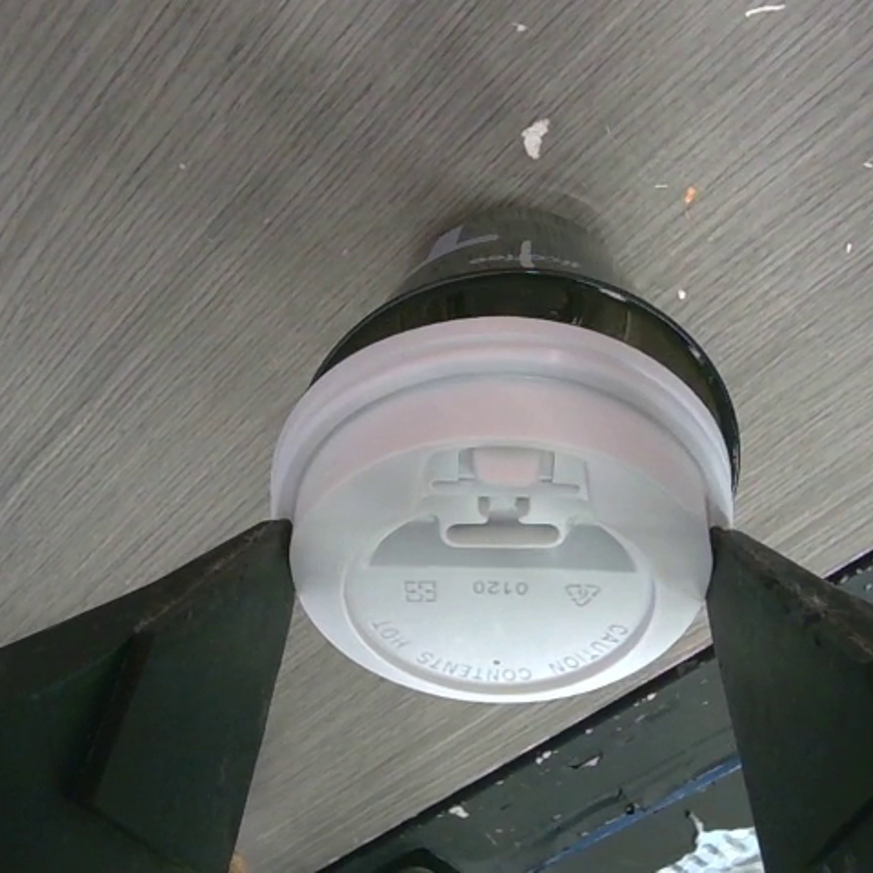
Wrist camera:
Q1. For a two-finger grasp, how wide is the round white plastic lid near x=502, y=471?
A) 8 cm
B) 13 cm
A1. A

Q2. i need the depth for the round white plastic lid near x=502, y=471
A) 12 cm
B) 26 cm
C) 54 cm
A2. A

